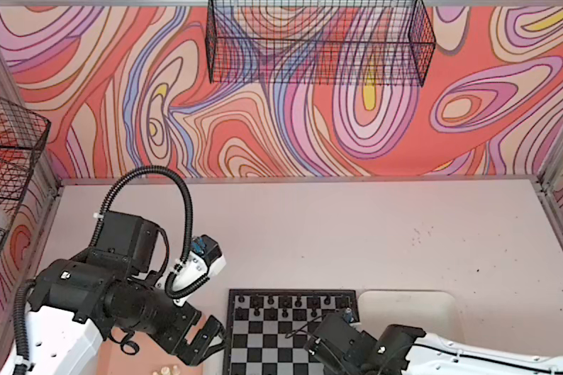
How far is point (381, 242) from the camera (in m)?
1.124
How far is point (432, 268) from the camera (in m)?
1.086
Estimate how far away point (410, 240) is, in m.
1.131
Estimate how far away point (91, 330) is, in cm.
49.2
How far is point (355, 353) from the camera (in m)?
0.672
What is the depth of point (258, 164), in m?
1.248
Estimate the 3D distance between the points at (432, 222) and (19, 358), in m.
0.916
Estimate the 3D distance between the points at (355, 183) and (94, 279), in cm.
85.9
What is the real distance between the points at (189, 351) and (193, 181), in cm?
68.1
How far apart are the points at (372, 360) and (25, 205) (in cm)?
89.1
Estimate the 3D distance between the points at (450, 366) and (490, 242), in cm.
64.9
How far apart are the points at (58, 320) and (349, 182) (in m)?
0.897
